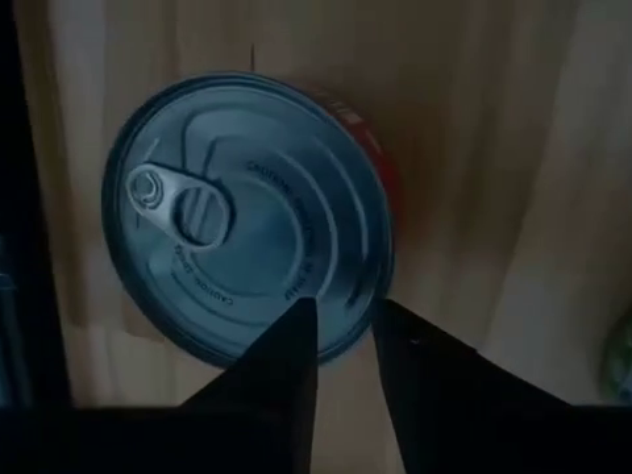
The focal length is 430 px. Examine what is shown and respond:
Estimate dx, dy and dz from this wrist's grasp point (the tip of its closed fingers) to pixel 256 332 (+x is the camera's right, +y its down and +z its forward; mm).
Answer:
(-26, 6, 8)

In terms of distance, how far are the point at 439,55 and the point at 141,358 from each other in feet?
0.531

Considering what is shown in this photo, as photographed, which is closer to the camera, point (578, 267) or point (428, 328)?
point (428, 328)

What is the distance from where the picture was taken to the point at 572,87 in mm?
104

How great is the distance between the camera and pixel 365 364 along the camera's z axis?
0.488 ft

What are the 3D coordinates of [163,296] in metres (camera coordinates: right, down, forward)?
(-0.043, 0.017, 0.121)

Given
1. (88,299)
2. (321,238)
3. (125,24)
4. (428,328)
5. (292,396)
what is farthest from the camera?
(88,299)

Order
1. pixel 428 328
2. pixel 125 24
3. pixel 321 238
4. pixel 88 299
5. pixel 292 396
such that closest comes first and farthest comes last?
pixel 292 396 → pixel 428 328 → pixel 321 238 → pixel 125 24 → pixel 88 299

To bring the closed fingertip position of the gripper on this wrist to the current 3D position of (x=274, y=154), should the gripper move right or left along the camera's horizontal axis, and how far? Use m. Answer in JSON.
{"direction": "left", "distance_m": 0.020}

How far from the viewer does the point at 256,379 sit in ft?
0.204

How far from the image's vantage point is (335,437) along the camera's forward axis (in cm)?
16.4

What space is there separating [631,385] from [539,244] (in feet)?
0.133

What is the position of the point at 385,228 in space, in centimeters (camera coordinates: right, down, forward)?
(1.6, -0.2, 10.2)

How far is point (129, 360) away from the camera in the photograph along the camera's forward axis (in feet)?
0.603

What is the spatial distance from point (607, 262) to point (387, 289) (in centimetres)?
6.2

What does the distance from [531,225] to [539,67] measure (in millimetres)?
41

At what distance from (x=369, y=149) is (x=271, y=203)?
0.088 ft

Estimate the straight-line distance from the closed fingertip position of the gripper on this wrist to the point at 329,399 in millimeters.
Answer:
64

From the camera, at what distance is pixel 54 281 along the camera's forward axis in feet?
0.589

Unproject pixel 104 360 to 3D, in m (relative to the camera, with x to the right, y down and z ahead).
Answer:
(-0.094, 0.055, 0.188)

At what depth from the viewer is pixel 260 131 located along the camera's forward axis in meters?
0.100

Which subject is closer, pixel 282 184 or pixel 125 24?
pixel 282 184

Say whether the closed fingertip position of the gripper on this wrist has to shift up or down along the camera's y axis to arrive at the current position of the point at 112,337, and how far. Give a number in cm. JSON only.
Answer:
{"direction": "down", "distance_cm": 2.3}

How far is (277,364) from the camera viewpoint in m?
0.067

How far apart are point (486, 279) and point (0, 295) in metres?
0.179

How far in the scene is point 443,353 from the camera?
73 mm
